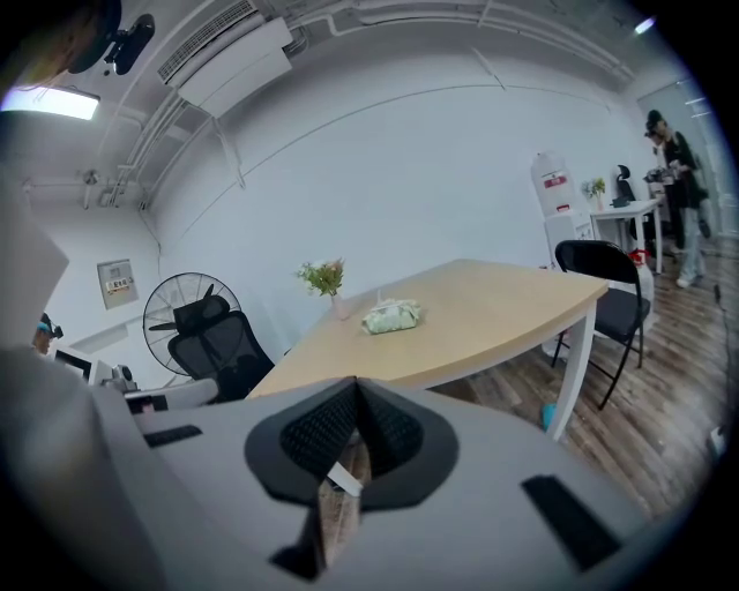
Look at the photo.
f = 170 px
<question>Work out how far pixel x=401, y=146 is from the camera's viewpoint.
1: 715 mm
2: 340 mm
3: 493 mm
4: 1038 mm</question>
<answer>4: 1038 mm</answer>
<question>How far is pixel x=307, y=304 from me, looking through this camera?
1: 640 mm
2: 296 mm
3: 1387 mm
4: 3002 mm</question>
<answer>3: 1387 mm</answer>
<question>Estimate the true distance between pixel x=509, y=188 and pixel x=298, y=146.
1: 2775 mm
2: 1705 mm</question>
<answer>2: 1705 mm</answer>
<question>How far does the camera sit from pixel x=300, y=256?
1: 5223 mm
2: 2077 mm
3: 1310 mm
4: 3293 mm</question>
<answer>3: 1310 mm</answer>
<question>What is the distance between the camera and pixel x=446, y=356?
1: 309 mm
2: 550 mm</question>
<answer>1: 309 mm</answer>
